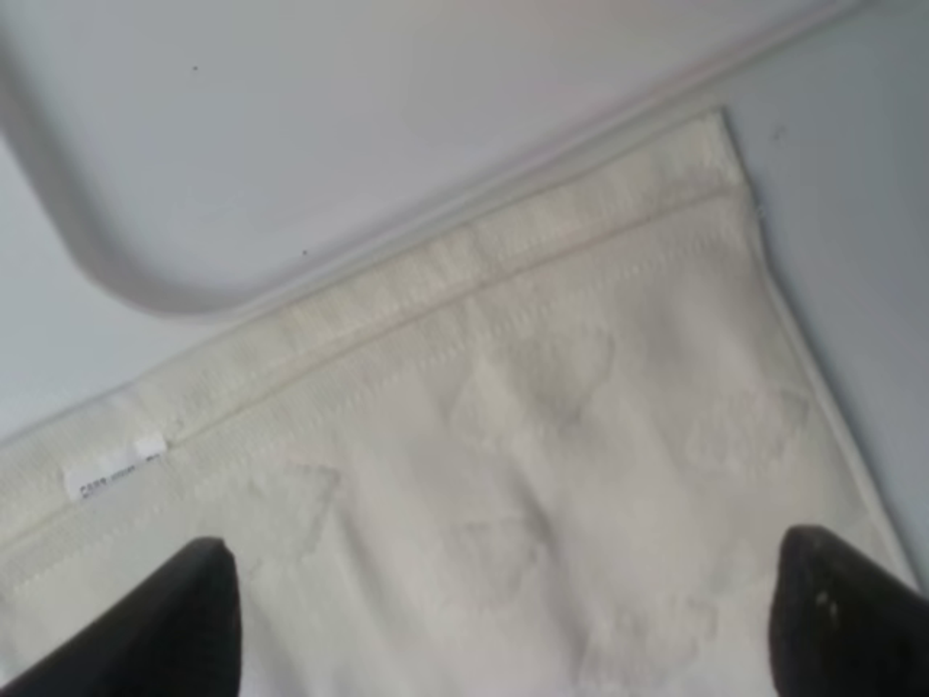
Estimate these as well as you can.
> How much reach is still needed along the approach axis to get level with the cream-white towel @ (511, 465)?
Approx. 0.119 m.
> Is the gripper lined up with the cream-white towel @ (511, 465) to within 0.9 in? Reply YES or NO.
NO
